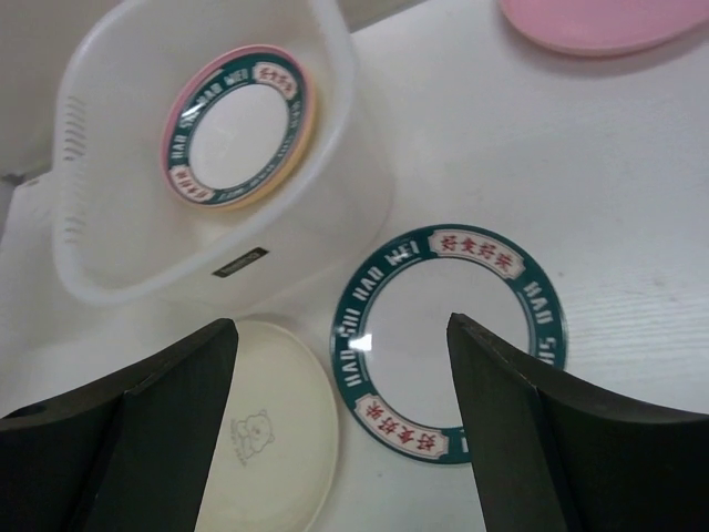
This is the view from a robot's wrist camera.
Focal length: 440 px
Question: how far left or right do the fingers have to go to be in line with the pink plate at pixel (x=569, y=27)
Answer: 19.2 cm right

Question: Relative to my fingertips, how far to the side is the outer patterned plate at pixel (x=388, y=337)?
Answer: 3.1 cm right

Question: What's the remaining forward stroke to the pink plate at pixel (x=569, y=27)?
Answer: 32.0 cm

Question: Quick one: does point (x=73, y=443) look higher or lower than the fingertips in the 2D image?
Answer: lower

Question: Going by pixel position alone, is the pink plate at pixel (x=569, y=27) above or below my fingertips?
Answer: above

